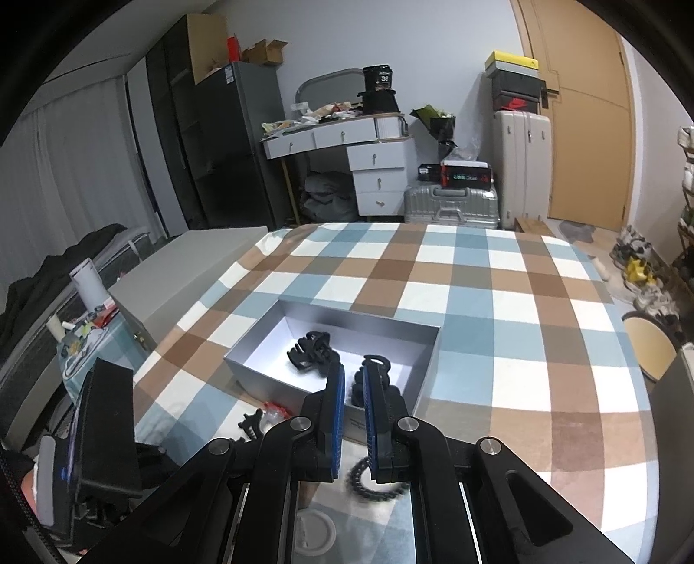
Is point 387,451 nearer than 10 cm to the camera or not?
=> yes
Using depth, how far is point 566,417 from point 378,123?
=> Roughly 1536 mm in a straight line.
